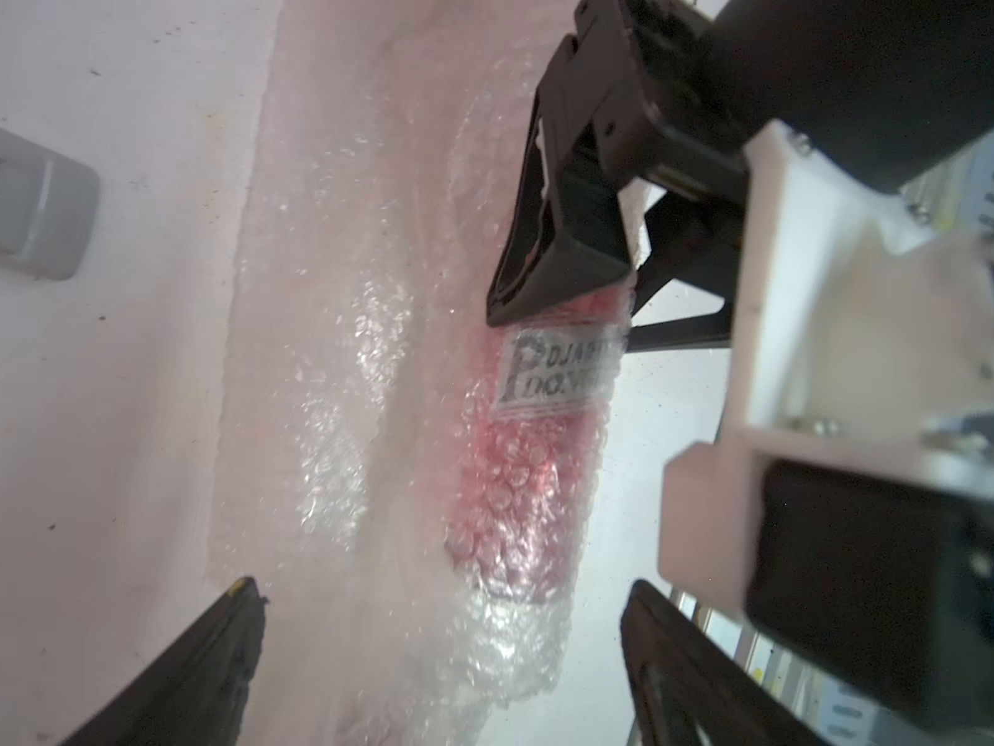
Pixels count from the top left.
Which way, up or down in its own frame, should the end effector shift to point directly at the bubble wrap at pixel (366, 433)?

Down

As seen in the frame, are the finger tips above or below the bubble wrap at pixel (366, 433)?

Below

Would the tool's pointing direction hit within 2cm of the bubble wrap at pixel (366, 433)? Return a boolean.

False

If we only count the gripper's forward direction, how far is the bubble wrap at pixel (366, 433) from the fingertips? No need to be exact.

11cm

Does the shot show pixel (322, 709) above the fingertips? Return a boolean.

False

